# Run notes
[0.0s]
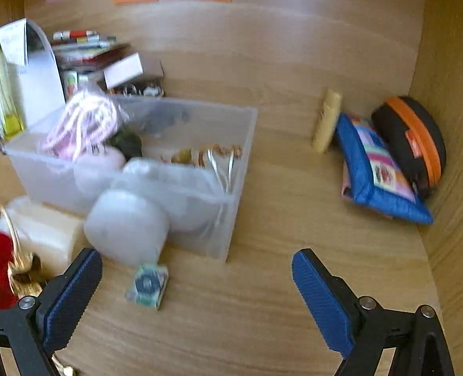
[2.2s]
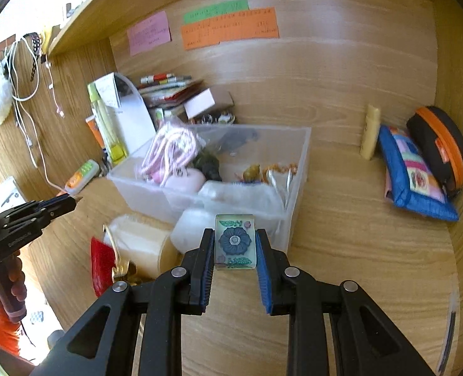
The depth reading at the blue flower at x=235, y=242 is 0.113 meters.
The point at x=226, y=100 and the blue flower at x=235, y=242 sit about 0.326 meters from each other.
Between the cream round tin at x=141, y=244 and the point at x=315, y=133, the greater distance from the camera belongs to the point at x=315, y=133.
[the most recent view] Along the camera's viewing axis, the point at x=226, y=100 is 0.363 meters out.
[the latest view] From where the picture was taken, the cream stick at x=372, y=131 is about 0.254 meters away.
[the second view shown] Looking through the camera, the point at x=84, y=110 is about 0.379 meters away.
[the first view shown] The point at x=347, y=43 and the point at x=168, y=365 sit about 0.442 meters from each other.
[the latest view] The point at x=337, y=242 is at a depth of 0.193 meters.
